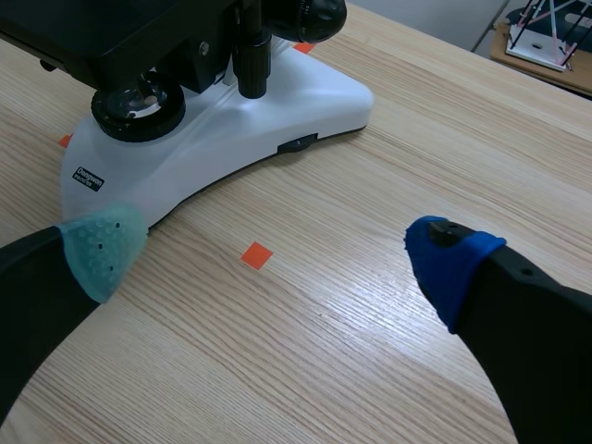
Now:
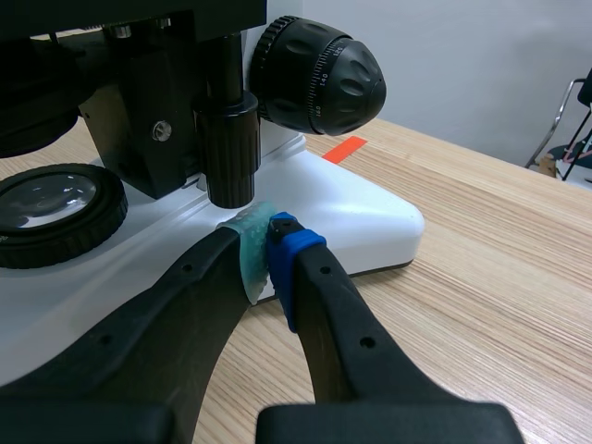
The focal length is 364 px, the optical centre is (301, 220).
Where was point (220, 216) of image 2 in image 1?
[241, 103]
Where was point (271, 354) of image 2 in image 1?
[278, 189]
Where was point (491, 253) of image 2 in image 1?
[420, 119]
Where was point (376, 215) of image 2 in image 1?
[340, 96]
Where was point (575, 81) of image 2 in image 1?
out of view
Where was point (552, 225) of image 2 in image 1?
[468, 95]
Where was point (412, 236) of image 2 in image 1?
[365, 109]
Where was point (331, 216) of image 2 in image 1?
[311, 98]
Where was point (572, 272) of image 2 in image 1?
[472, 129]
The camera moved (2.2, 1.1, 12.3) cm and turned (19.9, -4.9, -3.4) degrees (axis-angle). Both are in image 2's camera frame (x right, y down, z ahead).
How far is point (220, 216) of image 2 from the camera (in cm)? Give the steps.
In image 1: (241, 103)
Lens distortion: small
With the camera's turn undone = (241, 103) rotated by (-19.9, 4.9, 3.4) degrees = (278, 231)
Parallax in x = 278 - 220 = 58 px
Pixels from centre = 278 - 301 = -23 px
Depth = (focal length · move right - pixels from centre · move ahead) / parallax = (364 · 2.2 - (-23) · 12.3) / 58 = (800.8 - (-282.9)) / 58 = 1083.7 / 58 = 18.7 cm
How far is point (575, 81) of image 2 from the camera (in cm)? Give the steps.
In image 1: out of view, so can't triangulate
Depth ≈ 95.0 cm
